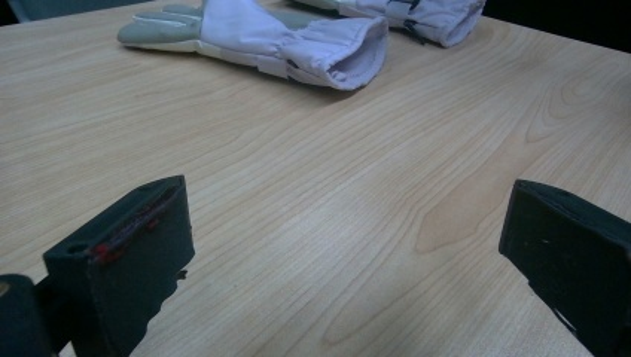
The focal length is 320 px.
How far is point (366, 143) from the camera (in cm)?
20.9
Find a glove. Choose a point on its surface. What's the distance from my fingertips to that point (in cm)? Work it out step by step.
Where the fingertips would meet: at (343, 200), depth ≈ 11.4 cm
Glove: at (323, 52), depth ≈ 23.5 cm
Ahead = object depth - fingertip depth = 23.5 - 11.4 = 12.1 cm
Right of the fingertips ≈ -0.4 cm
Down from the fingertips ≈ -9.9 cm
Distance = √(ahead² + right² + down²) = √(12.1² + (-0.4)² + (-9.9)²) = 15.6 cm
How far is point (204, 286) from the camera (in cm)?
13.3
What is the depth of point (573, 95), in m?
0.26
